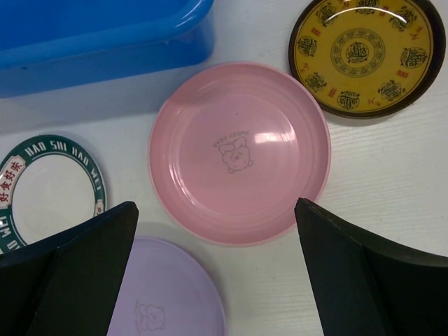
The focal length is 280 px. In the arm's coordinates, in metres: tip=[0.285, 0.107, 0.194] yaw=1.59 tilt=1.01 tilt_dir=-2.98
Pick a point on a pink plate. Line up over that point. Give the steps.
Pink plate: at (239, 150)
Where the gripper would land: (255, 204)
Error right in the picture ≈ -0.016 m
Error up in the picture ≈ 0.061 m
Picture right, in the arm's axes = (cos(yaw), sin(yaw)) = (cos(1.59), sin(1.59)) = (-0.019, 1.000)
Picture up, in the arm's axes = (-sin(yaw), cos(yaw)) = (-1.000, -0.019)
Move = error right × picture right + error up × picture up = -0.016 × (-0.019, 1.000) + 0.061 × (-1.000, -0.019) = (-0.061, -0.017) m
Goal = tip + move = (0.285, 0.107) + (-0.061, -0.017) = (0.224, 0.090) m
Length of the move = √((-0.061)² + (-0.017)²) = 0.063 m
Lined up already (within 0.02 m)? 0.063 ≥ 0.02, so no
